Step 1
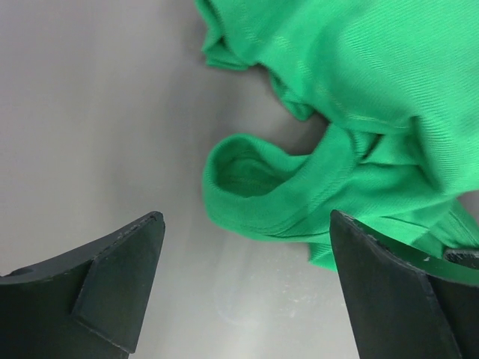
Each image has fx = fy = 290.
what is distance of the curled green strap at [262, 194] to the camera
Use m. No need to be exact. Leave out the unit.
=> 0.18
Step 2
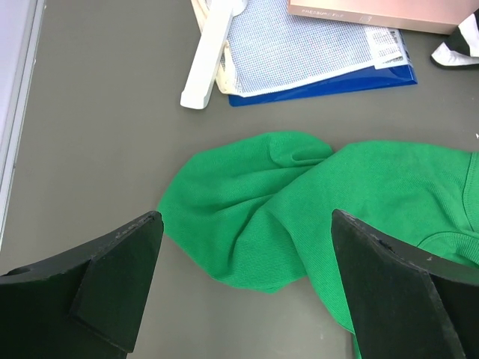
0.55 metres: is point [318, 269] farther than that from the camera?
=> No
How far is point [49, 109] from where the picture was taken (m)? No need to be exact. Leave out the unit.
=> 0.39
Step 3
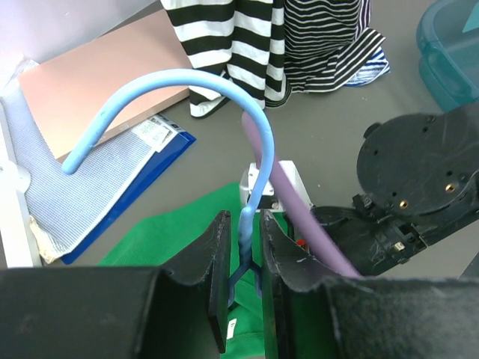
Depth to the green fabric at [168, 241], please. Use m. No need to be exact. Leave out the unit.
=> 0.37
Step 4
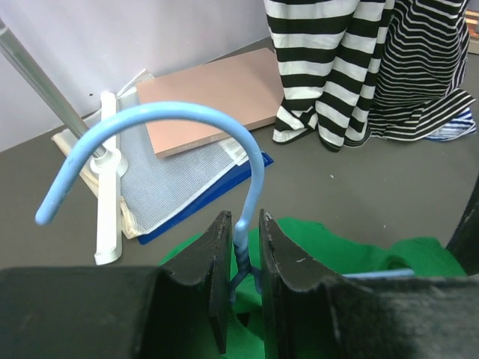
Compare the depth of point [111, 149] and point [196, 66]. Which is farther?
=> point [196, 66]
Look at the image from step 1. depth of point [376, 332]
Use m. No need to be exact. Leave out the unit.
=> 0.09
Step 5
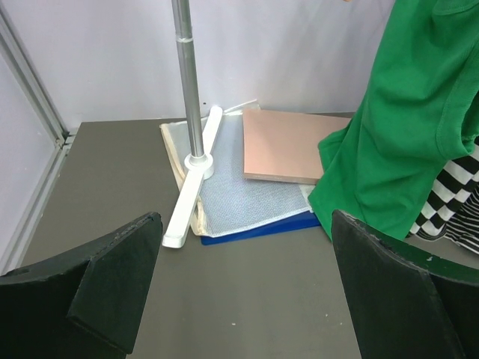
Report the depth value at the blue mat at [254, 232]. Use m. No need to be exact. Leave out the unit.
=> 0.49
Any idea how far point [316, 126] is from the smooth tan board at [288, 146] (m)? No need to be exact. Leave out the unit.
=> 0.12
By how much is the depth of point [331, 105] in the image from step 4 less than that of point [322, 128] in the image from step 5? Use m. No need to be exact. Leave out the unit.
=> 0.21
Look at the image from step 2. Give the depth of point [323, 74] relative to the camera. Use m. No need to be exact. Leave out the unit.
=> 0.38
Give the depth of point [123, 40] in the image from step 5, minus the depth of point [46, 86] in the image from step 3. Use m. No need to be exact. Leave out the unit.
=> 0.09
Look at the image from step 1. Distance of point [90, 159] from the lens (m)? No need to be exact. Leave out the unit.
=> 0.19
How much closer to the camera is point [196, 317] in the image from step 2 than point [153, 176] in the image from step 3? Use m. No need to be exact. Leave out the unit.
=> 0.11
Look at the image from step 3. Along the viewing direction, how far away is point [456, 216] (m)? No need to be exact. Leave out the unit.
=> 0.17
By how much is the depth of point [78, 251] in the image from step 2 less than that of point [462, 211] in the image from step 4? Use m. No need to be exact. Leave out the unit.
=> 0.31
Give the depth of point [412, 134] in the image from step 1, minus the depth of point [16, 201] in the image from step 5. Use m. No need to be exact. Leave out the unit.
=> -0.39
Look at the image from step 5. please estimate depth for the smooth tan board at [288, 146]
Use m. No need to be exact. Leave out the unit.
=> 0.59
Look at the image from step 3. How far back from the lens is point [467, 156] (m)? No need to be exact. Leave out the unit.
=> 0.14
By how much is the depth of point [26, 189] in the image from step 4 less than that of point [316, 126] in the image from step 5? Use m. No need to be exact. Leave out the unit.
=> 0.14
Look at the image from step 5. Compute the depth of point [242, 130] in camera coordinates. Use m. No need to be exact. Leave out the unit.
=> 0.67
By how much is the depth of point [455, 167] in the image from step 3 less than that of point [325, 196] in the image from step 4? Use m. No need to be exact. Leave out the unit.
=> 0.30
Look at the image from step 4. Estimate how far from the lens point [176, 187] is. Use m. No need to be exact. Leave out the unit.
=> 0.48
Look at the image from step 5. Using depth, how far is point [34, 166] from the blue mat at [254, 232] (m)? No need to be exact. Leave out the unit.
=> 0.48
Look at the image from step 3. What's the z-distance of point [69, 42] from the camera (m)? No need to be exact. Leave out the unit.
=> 0.54
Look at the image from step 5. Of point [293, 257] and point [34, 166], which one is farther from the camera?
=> point [34, 166]
